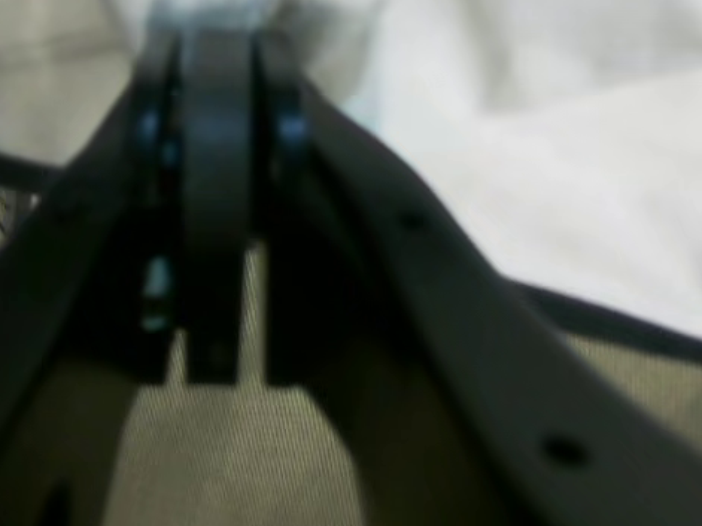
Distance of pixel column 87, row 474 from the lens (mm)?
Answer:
84 millimeters.
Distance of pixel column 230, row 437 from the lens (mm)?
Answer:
1130 millimeters.
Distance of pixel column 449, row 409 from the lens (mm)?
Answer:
66 millimeters.
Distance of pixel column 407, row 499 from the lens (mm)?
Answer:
80 millimeters.
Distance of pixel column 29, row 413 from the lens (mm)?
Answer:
62 millimeters.
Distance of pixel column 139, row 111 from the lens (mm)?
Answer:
93 millimeters.
